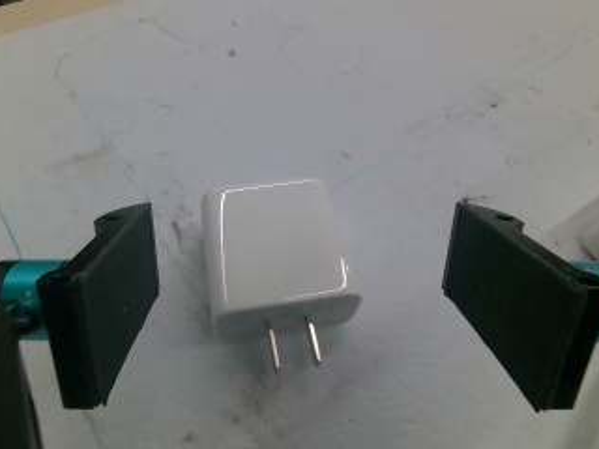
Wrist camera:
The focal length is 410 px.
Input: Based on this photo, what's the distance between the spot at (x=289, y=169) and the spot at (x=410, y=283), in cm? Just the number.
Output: 7
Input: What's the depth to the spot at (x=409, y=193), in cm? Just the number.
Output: 19
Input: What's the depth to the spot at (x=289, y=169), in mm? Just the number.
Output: 187
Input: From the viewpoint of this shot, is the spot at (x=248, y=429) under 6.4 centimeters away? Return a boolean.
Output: false
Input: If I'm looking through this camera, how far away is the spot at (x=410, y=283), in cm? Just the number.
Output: 16
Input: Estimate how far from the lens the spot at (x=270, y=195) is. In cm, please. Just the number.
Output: 14
